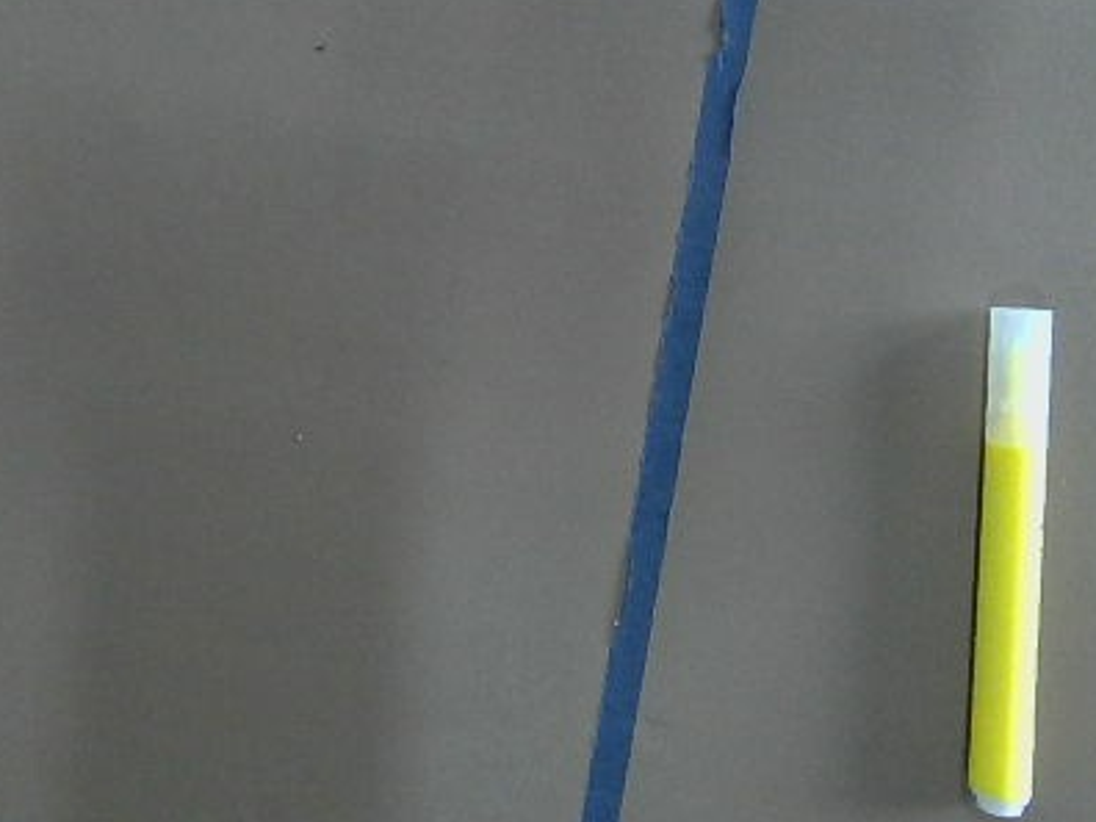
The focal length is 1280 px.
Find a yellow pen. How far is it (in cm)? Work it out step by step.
Position in the image: (1019, 361)
Opposite edges: (998, 814), (1021, 308)
Apparent span = sqrt((1021 - 998)^2 + (814 - 308)^2) = 507 px
Real span ≈ 13.5 cm
Depth = focal length * real span / apparent span = 1280 * 13.5 / 507 = 34.1 cm
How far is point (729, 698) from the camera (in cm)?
34.8
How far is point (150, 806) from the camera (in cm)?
35.1
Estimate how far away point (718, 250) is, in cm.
34.6
